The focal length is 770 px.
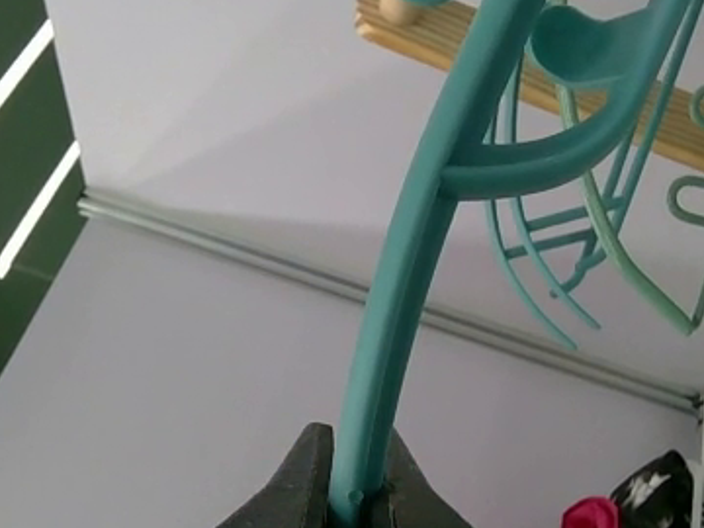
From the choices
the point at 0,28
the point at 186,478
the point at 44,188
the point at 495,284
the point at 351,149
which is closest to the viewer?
the point at 351,149

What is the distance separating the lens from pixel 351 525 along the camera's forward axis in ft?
0.292

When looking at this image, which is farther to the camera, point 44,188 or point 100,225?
point 44,188

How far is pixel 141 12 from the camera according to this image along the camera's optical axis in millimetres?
809

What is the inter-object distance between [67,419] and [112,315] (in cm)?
15.3

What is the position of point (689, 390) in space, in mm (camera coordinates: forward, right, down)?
(1107, 499, 186)

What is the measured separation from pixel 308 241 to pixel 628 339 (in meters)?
0.466

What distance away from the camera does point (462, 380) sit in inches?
42.98

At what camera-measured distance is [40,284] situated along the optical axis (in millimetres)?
1878

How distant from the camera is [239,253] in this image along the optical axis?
43.46 inches

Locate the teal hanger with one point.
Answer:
(409, 261)

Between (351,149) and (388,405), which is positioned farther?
(351,149)

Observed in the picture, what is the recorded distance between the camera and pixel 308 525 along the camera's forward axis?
0.089m

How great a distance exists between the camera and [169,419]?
3.266 ft

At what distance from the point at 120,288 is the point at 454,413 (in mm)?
498

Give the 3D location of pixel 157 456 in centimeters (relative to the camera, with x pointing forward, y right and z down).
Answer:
(97.0, -24.9, 24.7)

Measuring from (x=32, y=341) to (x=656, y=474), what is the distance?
0.791 m

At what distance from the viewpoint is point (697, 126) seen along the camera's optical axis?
0.517 metres
